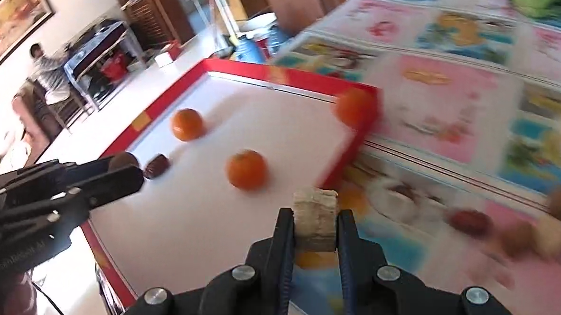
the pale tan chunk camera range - 11.3 cm.
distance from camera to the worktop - 26.3 cm.
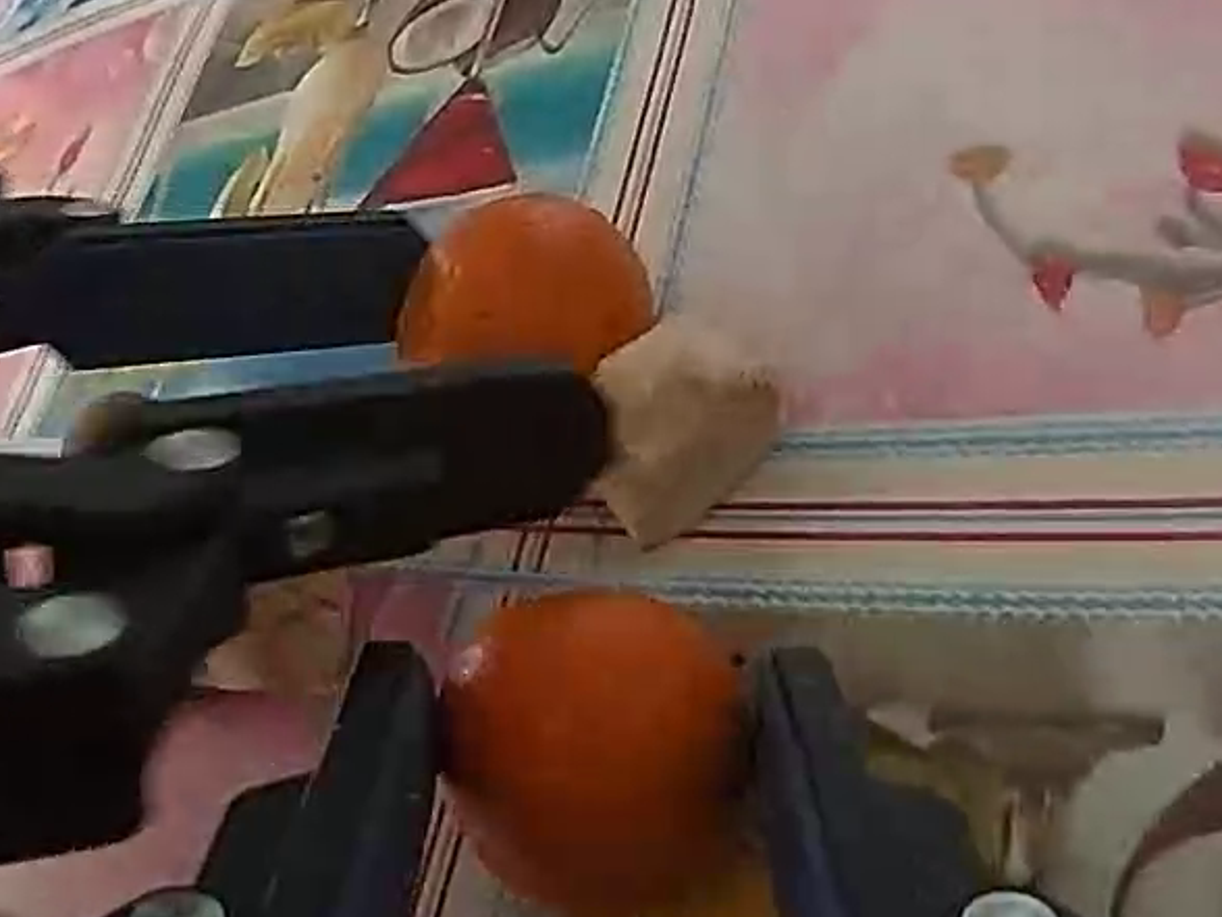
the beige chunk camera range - 14.9 cm.
